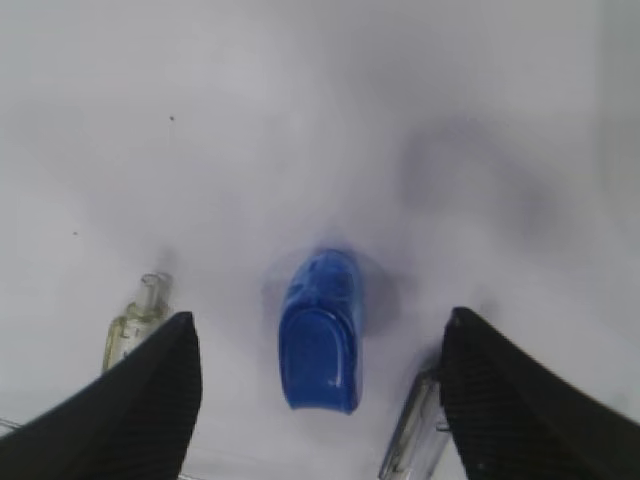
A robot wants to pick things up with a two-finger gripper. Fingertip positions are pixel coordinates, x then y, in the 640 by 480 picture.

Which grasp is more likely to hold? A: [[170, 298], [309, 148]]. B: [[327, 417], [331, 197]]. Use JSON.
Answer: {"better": "B", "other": "misses"}

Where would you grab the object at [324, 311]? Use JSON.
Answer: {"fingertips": [[260, 311], [403, 317]]}

